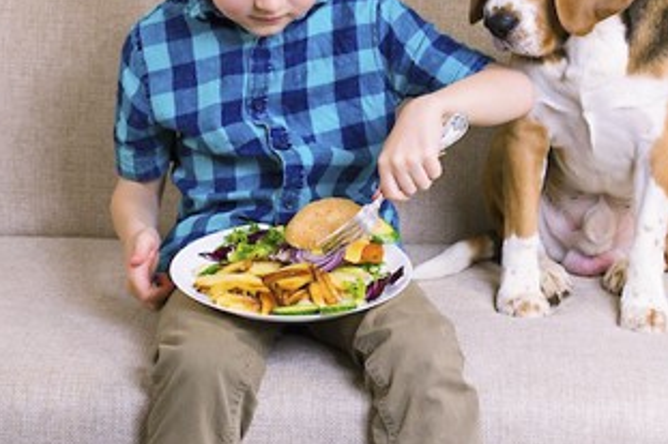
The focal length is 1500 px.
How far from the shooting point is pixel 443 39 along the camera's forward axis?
2142 mm

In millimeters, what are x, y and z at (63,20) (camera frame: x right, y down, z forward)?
(-446, -333, 2462)

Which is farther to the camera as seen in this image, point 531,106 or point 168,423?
point 531,106

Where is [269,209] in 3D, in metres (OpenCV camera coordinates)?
(-0.09, -0.02, 2.12)

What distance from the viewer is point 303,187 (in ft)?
6.93

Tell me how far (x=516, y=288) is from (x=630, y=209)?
0.30 m

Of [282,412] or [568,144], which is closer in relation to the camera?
[282,412]

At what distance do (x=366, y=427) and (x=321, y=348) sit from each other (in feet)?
0.62

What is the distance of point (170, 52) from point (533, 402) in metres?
0.71

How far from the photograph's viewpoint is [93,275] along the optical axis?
226 centimetres

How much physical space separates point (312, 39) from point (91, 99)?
522 millimetres

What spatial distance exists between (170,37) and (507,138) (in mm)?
517

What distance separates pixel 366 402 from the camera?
6.06ft

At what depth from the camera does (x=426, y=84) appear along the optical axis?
215cm

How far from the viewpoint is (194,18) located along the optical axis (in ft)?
6.89

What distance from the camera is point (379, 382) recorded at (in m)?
1.83

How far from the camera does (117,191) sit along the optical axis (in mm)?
2180

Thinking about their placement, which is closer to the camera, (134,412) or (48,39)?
(134,412)

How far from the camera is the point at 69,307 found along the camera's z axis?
2.10m

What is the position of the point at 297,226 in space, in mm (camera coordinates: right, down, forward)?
(-47, 5, 1950)

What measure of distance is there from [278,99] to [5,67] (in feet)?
1.97
